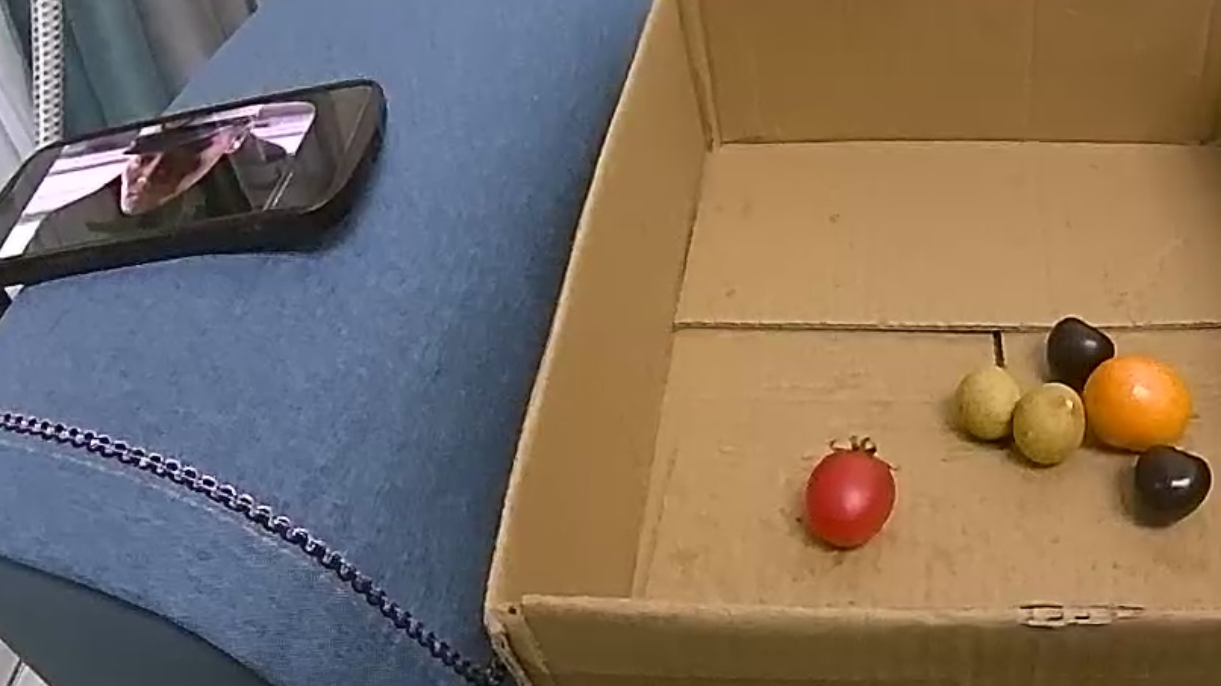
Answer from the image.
<question>From the camera, which is not to the right of the other, the red tomato seen at [847, 500] or the phone?</question>
<answer>The phone</answer>
<question>If the photo is revealed on screen with an upward wipe, which of the phone or the red tomato seen at [847, 500] shows up first?</question>
<answer>The red tomato</answer>
<question>Does the orange seen at [1133, 399] sit sideways between the red tomato seen at [847, 500] and the image's left edge?</question>
<answer>No</answer>
<question>To shift the view from the orange seen at [1133, 399] toward the phone, should the camera pan left or right?</question>
<answer>Left</answer>
